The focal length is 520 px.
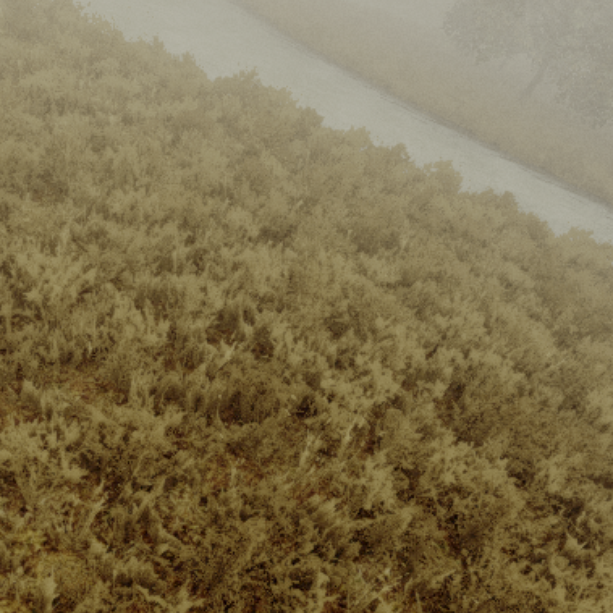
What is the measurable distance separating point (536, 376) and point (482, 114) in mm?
15828

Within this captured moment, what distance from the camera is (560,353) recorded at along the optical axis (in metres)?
7.24

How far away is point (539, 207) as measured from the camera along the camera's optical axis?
15.2 meters

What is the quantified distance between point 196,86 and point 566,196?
1228 centimetres

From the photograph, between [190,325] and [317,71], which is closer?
[190,325]

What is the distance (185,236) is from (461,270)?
3.84 meters

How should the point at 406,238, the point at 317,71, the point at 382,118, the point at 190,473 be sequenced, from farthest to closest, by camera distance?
1. the point at 317,71
2. the point at 382,118
3. the point at 406,238
4. the point at 190,473

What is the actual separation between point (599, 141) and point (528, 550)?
82.9 feet

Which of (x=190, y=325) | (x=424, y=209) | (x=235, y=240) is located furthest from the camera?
(x=424, y=209)

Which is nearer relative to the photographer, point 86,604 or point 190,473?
point 86,604

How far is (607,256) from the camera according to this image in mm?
10962

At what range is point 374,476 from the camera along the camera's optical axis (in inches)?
150

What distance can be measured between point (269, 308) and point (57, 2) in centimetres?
943

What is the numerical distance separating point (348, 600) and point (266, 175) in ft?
20.9

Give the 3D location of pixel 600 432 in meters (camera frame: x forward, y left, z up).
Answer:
(6.11, -3.14, -1.42)

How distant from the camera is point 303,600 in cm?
294

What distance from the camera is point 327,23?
907 inches

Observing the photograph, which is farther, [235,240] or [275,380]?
[235,240]

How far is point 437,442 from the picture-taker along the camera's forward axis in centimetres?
436

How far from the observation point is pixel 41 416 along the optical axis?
348cm

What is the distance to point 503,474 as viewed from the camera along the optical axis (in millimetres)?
4575

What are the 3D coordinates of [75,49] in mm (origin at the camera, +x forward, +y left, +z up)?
(8695, 3921, 4284)

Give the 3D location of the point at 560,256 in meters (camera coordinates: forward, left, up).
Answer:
(10.13, -4.35, 0.80)
